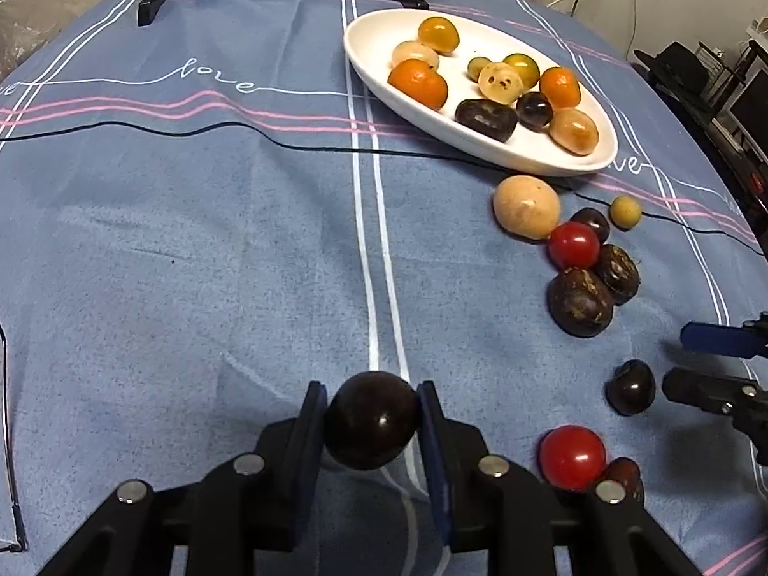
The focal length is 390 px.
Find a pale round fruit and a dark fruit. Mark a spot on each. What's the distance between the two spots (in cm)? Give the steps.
Pale round fruit: at (526, 204), depth ≈ 21.7 cm
Dark fruit: at (370, 420), depth ≈ 10.4 cm
Offset in the image plane ≈ 12.9 cm
Depth offset = 21.7 - 10.4 = 11.3 cm
Total distance = √(offset in the image plane² + depth offset²) = √(12.9² + 11.3²) = 17.1 cm
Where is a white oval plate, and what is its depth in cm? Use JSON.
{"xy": [370, 37], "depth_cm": 30.2}
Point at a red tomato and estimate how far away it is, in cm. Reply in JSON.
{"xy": [572, 455], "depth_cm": 14.5}
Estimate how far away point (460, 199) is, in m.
0.243
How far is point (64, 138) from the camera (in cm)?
20.3
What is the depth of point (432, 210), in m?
0.234
